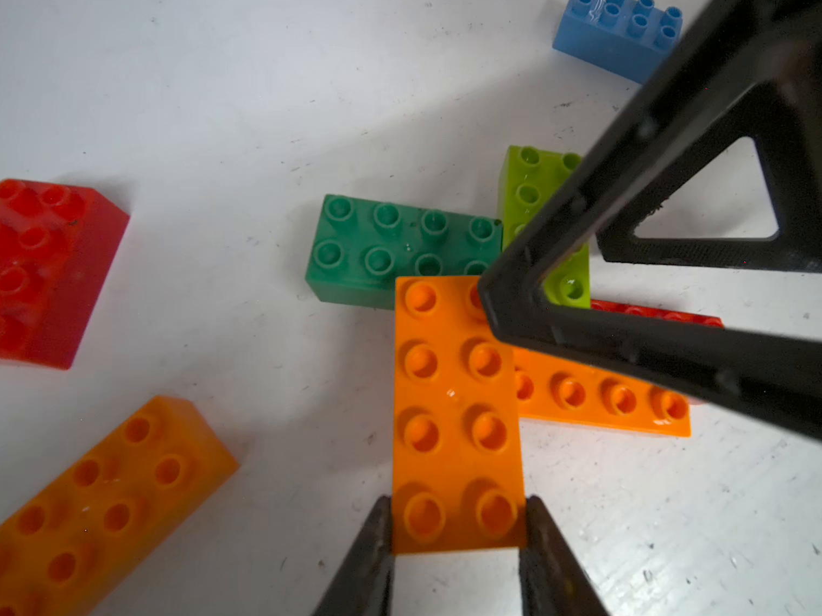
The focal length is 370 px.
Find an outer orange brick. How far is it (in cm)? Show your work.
Pixel: (457, 504)
Opposite edges: (395, 415), (517, 413)
Size in the image = √((517 - 395)² + (415 - 413)²) = 122 px
Real size ≈ 3.0 cm
Depth = focal length · real size / size in the image = 370 · 3.0 / 122 = 9.1 cm
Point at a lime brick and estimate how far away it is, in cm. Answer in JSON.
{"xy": [537, 171], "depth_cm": 13.8}
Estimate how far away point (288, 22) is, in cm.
20.3
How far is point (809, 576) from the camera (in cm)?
13.9
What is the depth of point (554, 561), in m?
0.071
